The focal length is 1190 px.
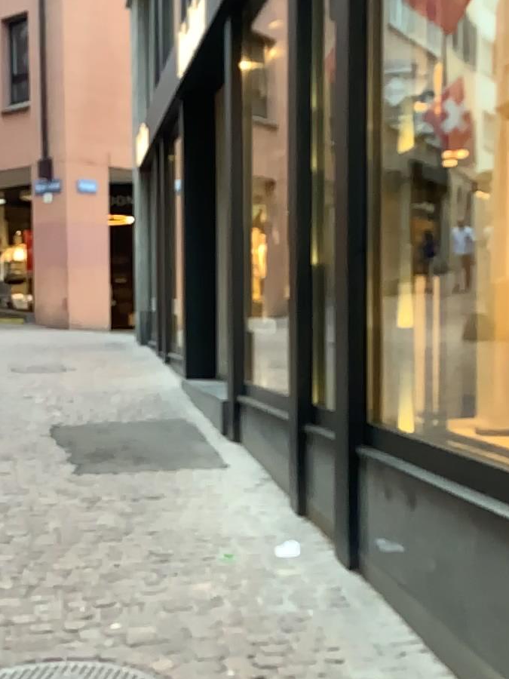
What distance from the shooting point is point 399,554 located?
415 cm

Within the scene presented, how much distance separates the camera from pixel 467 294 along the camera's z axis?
4987 millimetres

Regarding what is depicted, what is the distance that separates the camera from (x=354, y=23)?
15.9 ft

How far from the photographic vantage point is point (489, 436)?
192 inches

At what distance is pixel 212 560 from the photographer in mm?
4930
